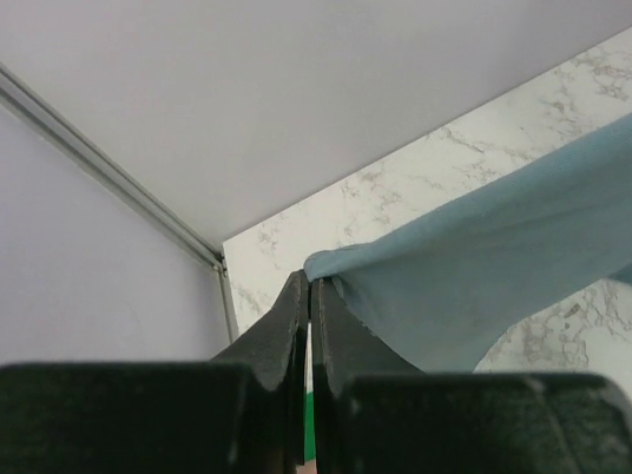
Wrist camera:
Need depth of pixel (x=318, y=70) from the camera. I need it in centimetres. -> 69.9
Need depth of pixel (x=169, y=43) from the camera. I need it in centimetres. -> 60.7
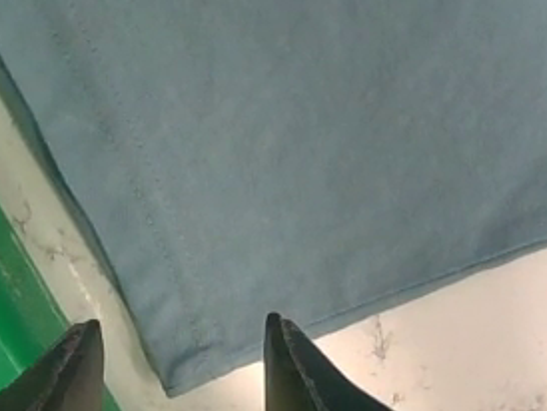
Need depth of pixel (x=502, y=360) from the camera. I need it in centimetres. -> 25.0
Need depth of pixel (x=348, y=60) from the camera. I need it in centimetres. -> 20.7
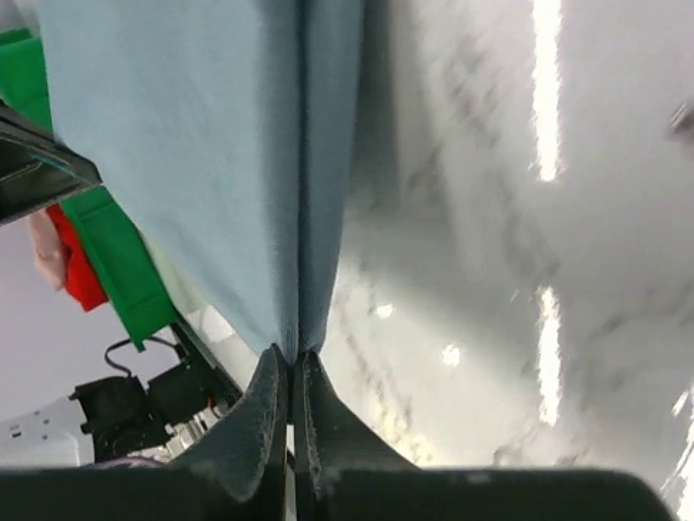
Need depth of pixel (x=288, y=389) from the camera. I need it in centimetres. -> 11.5
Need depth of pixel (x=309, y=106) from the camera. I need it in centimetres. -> 13.0
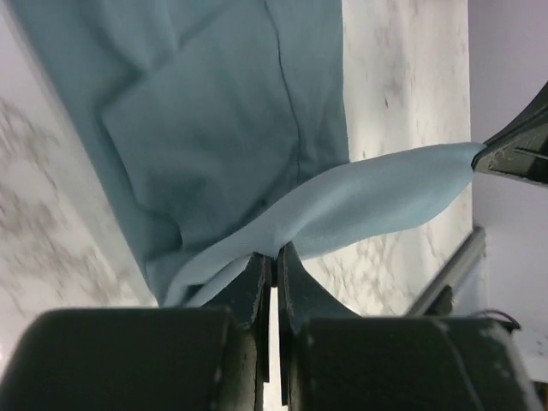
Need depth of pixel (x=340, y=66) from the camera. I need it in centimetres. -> 37.2
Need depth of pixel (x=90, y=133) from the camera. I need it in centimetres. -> 22.1
